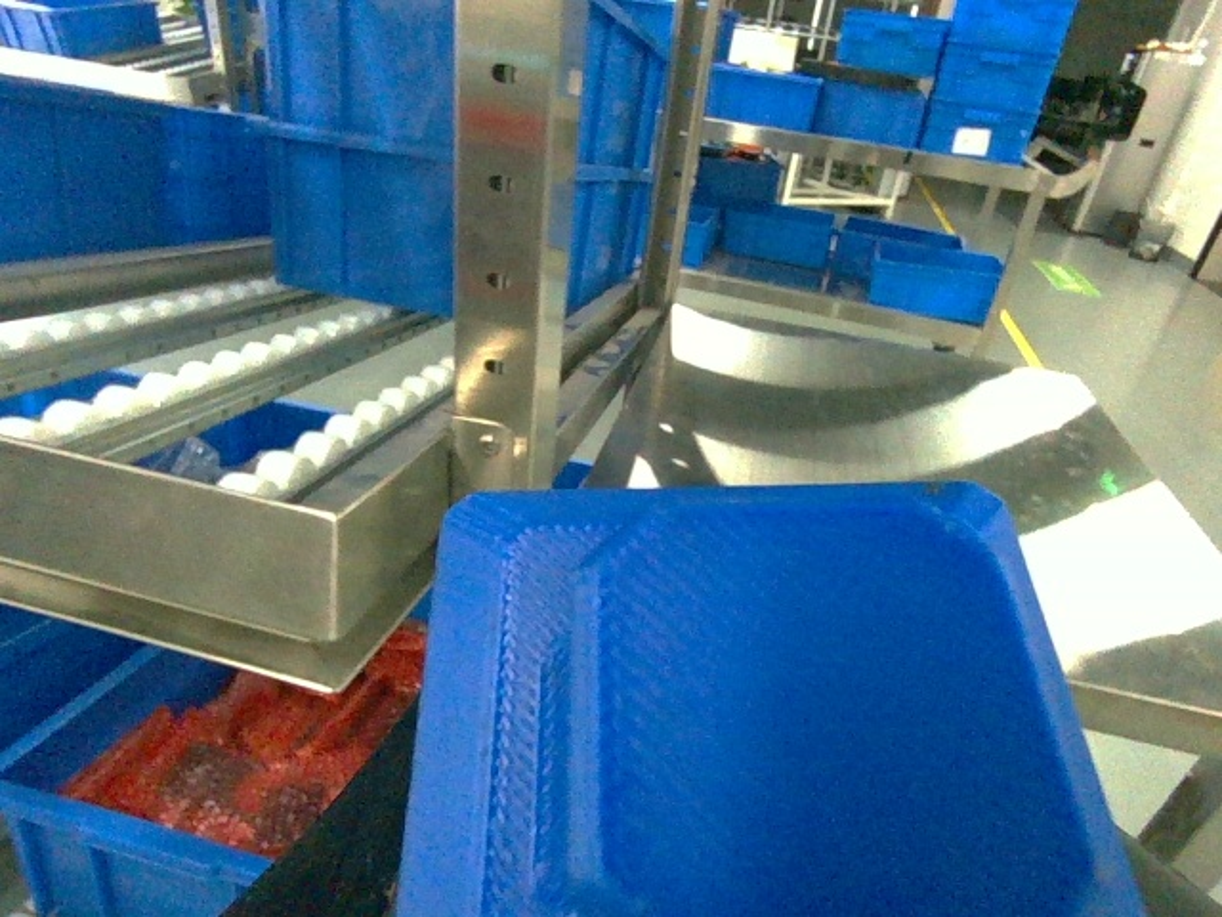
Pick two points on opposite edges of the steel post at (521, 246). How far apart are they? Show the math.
Actual size ≈ 6.0 cm
Opposite edges: (455, 245), (568, 248)
Size in the image = sqrt((568 - 455)^2 + (248 - 245)^2) = 113 px
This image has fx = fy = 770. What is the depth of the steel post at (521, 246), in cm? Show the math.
Distance from the camera = focal length * actual size / size in the image = 770 * 6.0 / 113 = 40.9 cm
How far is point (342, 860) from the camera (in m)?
0.071
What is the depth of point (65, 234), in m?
0.760
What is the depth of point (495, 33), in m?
0.349
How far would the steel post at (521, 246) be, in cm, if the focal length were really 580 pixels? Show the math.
Distance from the camera = focal length * actual size / size in the image = 580 * 6.0 / 113 = 30.8 cm
